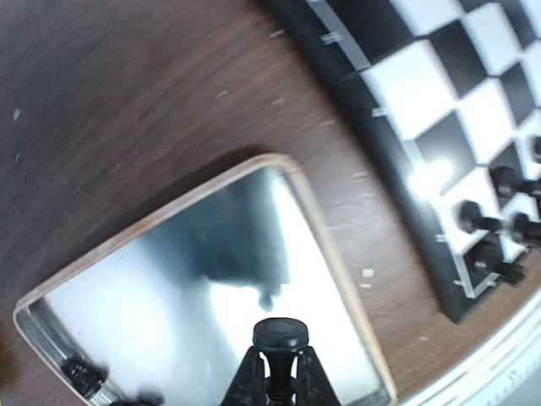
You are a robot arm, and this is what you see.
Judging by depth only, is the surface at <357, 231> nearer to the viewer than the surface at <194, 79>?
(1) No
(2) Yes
(1) No
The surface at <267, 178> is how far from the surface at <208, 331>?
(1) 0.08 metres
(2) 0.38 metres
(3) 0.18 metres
(1) 0.08 metres
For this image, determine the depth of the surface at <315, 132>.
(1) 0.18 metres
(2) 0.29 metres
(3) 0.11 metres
(3) 0.11 metres
